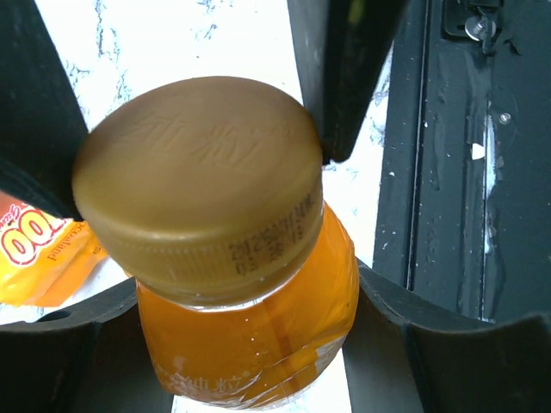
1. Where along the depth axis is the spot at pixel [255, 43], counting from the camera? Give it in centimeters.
35.0 cm
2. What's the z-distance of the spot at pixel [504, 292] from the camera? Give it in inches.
11.7 in
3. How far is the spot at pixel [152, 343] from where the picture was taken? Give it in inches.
3.4 in
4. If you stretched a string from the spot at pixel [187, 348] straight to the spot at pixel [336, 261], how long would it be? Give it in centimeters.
4.2 cm
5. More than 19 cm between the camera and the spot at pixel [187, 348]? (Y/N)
N
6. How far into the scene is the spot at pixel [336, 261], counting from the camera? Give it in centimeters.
8.6 cm
